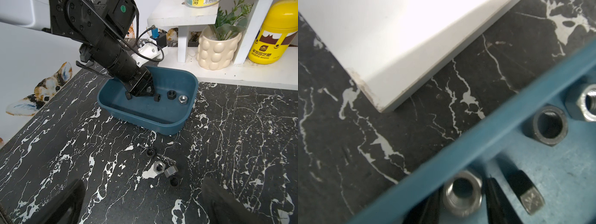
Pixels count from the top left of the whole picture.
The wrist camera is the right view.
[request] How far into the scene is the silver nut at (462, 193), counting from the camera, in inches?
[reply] 4.0 inches
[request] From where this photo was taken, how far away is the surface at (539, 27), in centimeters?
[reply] 9.7 centimeters
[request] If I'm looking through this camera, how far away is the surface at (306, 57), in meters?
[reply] 0.107 meters
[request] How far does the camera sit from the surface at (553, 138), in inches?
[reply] 3.3 inches
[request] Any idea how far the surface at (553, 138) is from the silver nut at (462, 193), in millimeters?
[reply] 69 millimeters
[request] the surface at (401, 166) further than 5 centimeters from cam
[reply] Yes
